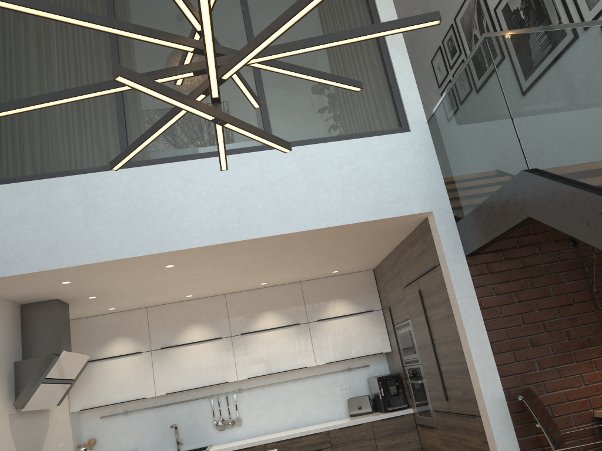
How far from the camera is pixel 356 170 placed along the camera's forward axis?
13.6ft

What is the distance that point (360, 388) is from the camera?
5.96 meters

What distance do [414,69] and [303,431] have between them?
5.09 metres

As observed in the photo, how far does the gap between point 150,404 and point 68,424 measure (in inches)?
33.0

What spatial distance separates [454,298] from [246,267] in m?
1.86

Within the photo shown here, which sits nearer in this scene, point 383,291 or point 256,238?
point 256,238

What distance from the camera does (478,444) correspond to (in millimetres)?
3903

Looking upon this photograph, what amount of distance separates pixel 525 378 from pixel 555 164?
5.67ft

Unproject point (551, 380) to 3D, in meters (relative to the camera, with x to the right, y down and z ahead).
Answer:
(1.82, 1.13, 3.79)

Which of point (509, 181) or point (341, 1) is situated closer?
point (509, 181)

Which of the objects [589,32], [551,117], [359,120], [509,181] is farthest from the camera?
[359,120]

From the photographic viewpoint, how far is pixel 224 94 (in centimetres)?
428

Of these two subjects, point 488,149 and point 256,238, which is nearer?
point 488,149

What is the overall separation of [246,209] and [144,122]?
3.62 ft

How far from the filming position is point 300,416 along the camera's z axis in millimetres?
5809

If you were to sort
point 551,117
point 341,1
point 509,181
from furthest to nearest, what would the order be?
point 341,1
point 509,181
point 551,117

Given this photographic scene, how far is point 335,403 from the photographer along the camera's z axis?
589 centimetres

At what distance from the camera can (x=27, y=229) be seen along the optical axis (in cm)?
376

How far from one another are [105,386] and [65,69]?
10.4ft

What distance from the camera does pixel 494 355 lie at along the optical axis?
3.80m

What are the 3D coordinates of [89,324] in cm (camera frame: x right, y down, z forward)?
(-227, 106, 559)

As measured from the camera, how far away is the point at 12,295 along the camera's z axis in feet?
13.7

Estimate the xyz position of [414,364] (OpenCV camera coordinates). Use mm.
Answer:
(1110, 1363, 5112)
